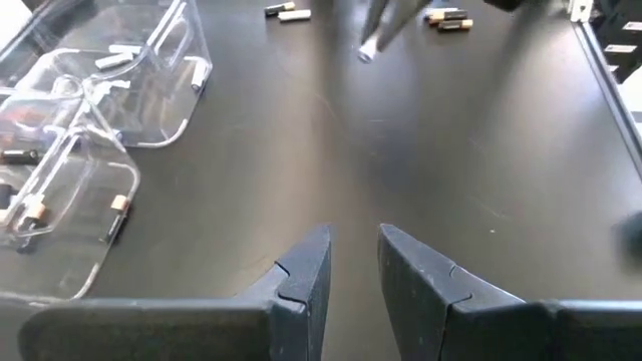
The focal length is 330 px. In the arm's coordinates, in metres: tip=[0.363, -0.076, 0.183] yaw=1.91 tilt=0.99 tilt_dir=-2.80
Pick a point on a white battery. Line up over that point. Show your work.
White battery: pixel (118, 59)
Going straight down, the gripper lands at: (342, 342)
Gap right in the image ≈ -0.270 m
Gap up in the image ≈ 0.319 m
Image right, in the arm's axes = (cos(yaw), sin(yaw)) = (cos(1.91), sin(1.91)) = (-0.333, 0.943)
Image up, in the arm's axes = (-sin(yaw), cos(yaw)) = (-0.943, -0.333)
Move = gap right × image right + gap up × image up = -0.270 × (-0.333, 0.943) + 0.319 × (-0.943, -0.333) = (-0.211, -0.361) m
Goal = tip + move = (0.363, -0.076) + (-0.211, -0.361) = (0.152, -0.437) m
Length of the move = √((-0.211)² + (-0.361)²) = 0.418 m
Lined up before moving (within 0.02 m)? 0.418 ≥ 0.02, so no
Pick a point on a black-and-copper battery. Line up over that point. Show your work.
Black-and-copper battery: pixel (453, 25)
Going straight down, the gripper lands at: (342, 342)
Gap right in the image ≈ 0.163 m
Gap up in the image ≈ 0.377 m
Image right, in the arm's axes = (cos(yaw), sin(yaw)) = (cos(1.91), sin(1.91)) = (-0.333, 0.943)
Image up, in the arm's axes = (-sin(yaw), cos(yaw)) = (-0.943, -0.333)
Move = gap right × image right + gap up × image up = 0.163 × (-0.333, 0.943) + 0.377 × (-0.943, -0.333) = (-0.410, 0.028) m
Goal = tip + move = (0.363, -0.076) + (-0.410, 0.028) = (-0.047, -0.048) m
Length of the move = √((-0.410)² + 0.028²) = 0.411 m
Lined up before moving (within 0.02 m)? 0.411 ≥ 0.02, so no
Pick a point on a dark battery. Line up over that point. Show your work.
Dark battery: pixel (12, 156)
Going straight down, the gripper lands at: (342, 342)
Gap right in the image ≈ -0.330 m
Gap up in the image ≈ 0.170 m
Image right, in the arm's axes = (cos(yaw), sin(yaw)) = (cos(1.91), sin(1.91)) = (-0.333, 0.943)
Image up, in the arm's axes = (-sin(yaw), cos(yaw)) = (-0.943, -0.333)
Move = gap right × image right + gap up × image up = -0.330 × (-0.333, 0.943) + 0.170 × (-0.943, -0.333) = (-0.050, -0.368) m
Goal = tip + move = (0.363, -0.076) + (-0.050, -0.368) = (0.313, -0.444) m
Length of the move = √((-0.050)² + (-0.368)²) = 0.371 m
Lined up before moving (within 0.02 m)? 0.371 ≥ 0.02, so no
